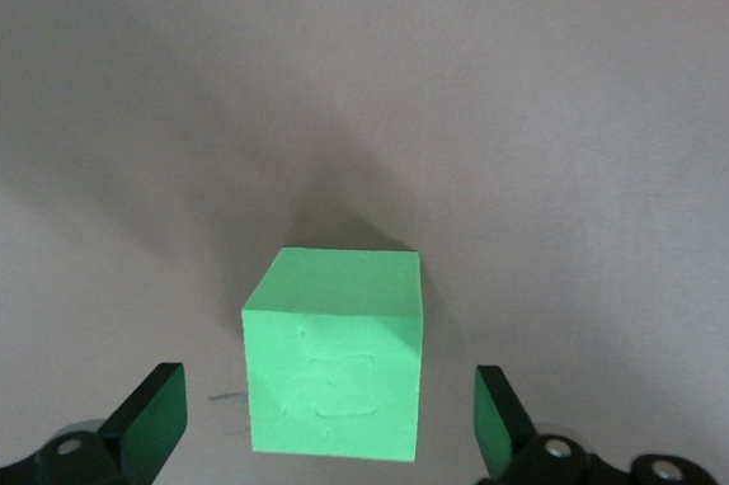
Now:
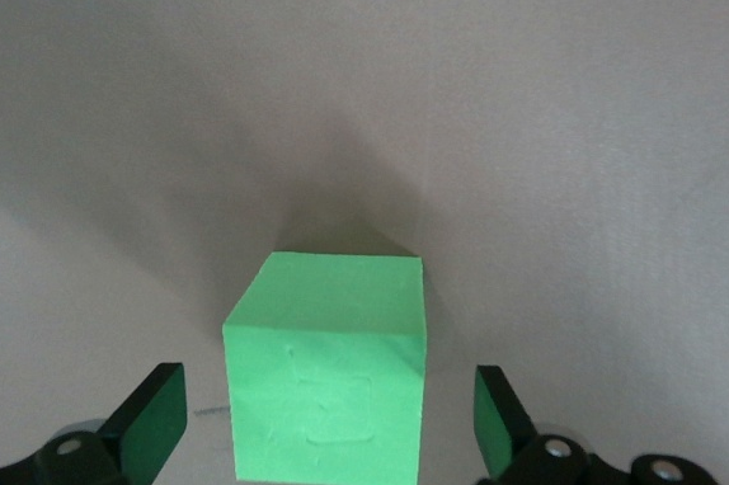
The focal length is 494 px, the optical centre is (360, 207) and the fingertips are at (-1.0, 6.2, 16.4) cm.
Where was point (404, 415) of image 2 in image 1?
[403, 390]
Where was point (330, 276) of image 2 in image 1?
[336, 268]
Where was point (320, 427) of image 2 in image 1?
[329, 401]
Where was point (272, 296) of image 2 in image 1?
[284, 285]
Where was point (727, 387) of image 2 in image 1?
[700, 371]
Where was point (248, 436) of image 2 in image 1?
[263, 410]
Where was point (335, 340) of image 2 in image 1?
[342, 323]
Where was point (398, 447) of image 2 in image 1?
[398, 419]
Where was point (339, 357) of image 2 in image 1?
[345, 337]
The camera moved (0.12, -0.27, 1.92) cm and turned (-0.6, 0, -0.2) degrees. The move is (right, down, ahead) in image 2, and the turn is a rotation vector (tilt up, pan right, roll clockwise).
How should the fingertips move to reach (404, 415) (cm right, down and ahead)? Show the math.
Match in image 1: (403, 390)
Lens distortion: small
Corrected for the turn = (403, 390) rotated by (0.6, 0, 0.2) degrees = (402, 384)
Disparity in y = 384 - 415 = -31 px
Pixels from centre = 384 - 207 = 177 px
Depth = (focal length * move down - pixels from centre * move ahead) / disparity = (494 * (-0.27) - 177 * 1.92) / (-31) = (-133.38 - 339.84) / (-31) = -473.22 / (-31) = 15.3 cm
Right of the camera = (x - centre x) * depth / focal length = (404 - 360) * 15.3 / 494 = 1.4 cm
Down from the camera = (y - centre y) * depth / focal length = (415 - 207) * 15.3 / 494 = 6.4 cm
Offset = (right, down, depth) - fingertips = (1.4, 6.4, 15.3) - (-1.0, 6.2, 16.4) = (2.4, 0.2, -1.1) cm
Is that point where the fingertips would close? maybe
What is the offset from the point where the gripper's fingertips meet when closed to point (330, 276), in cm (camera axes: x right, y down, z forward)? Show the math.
Match in image 1: (336, 268)
Lens distortion: small
Corrected for the turn = (336, 268) rotated by (0.6, 0, 0.2) degrees = (336, 263)
Disparity in y = 263 - 276 = -13 px
Pixels from centre = 263 - 207 = 56 px
Depth = (focal length * move down - pixels from centre * move ahead) / disparity = (494 * (-0.27) - 56 * 1.92) / (-13) = (-133.38 - 107.52) / (-13) = -240.9 / (-13) = 18.5 cm
Right of the camera = (x - centre x) * depth / focal length = (330 - 360) * 18.5 / 494 = -1.1 cm
Down from the camera = (y - centre y) * depth / focal length = (276 - 207) * 18.5 / 494 = 2.6 cm
Offset = (right, down, depth) - fingertips = (-1.1, 2.6, 18.5) - (-1.0, 6.2, 16.4) = (-0.1, -3.6, 2.1) cm
Is that point where the fingertips would close? no
